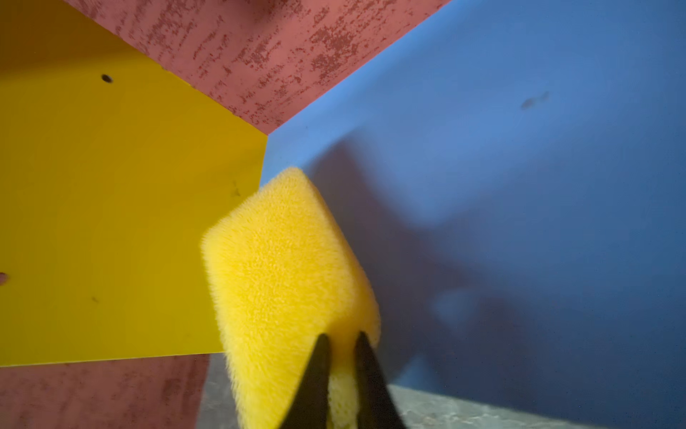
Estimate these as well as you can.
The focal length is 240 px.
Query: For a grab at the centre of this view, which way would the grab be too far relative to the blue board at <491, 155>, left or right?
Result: Left.
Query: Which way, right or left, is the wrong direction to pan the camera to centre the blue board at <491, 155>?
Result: Left.
